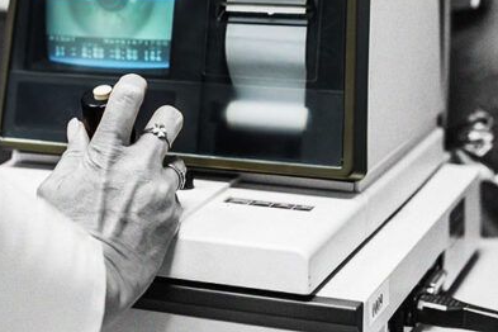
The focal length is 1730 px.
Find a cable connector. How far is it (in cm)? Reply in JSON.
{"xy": [460, 314], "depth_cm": 113.6}
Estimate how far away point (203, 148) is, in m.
1.182
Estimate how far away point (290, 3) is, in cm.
117.1
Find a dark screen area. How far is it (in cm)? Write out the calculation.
Location: (189, 34)
Edge pixels: (14, 14), (345, 56)
Size in the image = sqrt((345 - 14)**2 + (56 - 14)**2) = 334 px
True size ~ 22.9 cm
Depth = focal length * true size / size in the image = 1730 * 22.9 / 334 = 118.6 cm
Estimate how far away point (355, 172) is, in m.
1.132
